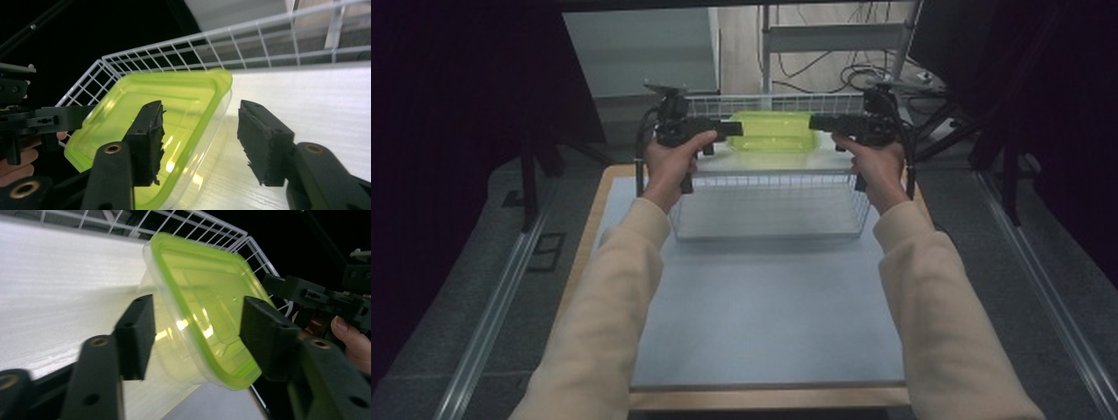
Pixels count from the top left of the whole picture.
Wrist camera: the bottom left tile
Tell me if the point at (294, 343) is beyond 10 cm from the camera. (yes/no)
No
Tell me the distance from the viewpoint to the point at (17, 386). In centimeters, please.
About 5.8 cm
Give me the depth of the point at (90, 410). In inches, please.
About 2.0 in
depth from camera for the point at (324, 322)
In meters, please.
About 0.249 m
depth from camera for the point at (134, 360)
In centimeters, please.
About 8.9 cm
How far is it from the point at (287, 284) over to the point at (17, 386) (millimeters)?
About 222 mm
